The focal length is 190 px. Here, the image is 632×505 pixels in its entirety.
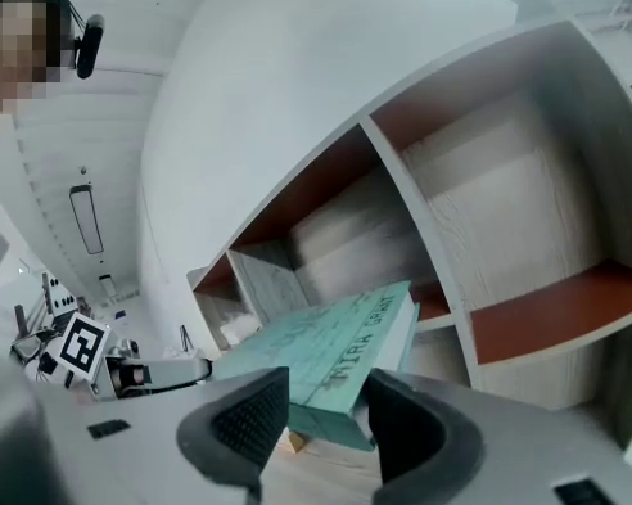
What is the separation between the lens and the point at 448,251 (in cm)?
24.5

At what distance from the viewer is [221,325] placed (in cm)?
54.6

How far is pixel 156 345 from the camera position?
292.1 centimetres

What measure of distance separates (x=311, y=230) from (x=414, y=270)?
208 mm

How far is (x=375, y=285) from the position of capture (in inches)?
12.89

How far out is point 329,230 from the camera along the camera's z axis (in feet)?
1.202

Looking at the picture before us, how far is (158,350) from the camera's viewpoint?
2.893m

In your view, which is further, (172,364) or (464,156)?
(464,156)

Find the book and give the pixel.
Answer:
[329, 347]

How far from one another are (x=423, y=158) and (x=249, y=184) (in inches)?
15.63

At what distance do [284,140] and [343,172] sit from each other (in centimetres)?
20.3

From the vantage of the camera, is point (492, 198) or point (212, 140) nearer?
point (492, 198)

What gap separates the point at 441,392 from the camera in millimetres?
53

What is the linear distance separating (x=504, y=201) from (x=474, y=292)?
0.444 ft

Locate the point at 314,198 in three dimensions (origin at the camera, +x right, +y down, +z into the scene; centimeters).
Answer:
(-0.4, -8.9, 31.7)

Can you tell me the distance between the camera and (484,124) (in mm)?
186

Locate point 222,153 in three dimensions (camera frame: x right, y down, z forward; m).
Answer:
(-0.278, -0.300, 0.534)

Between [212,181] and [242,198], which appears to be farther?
[212,181]
